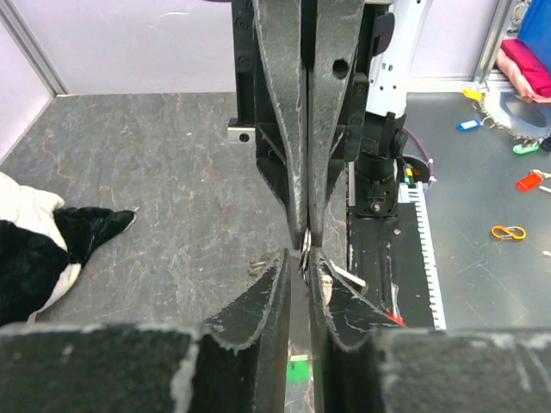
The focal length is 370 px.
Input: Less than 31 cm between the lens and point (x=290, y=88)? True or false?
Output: True
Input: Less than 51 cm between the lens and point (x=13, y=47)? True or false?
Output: False
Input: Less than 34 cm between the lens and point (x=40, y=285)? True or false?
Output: False
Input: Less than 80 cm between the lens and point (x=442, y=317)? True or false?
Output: True
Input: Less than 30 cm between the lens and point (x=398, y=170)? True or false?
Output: False
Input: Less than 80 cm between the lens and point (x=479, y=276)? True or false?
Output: True
